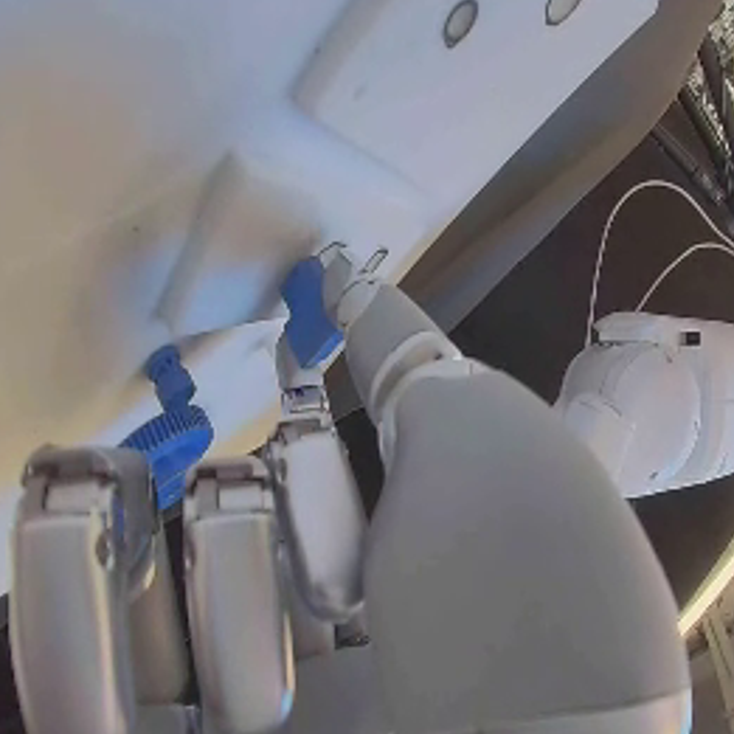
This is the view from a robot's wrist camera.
From where the picture was taken, pixel (x=608, y=49) is about 15.3 cm away.
From where the picture was taken, pixel (x=704, y=288) is about 56.6 cm away.
From where the picture was taken, pixel (x=74, y=201) is about 6.1 cm away.
From where the picture was taken, pixel (x=232, y=341) is about 15.7 cm away.
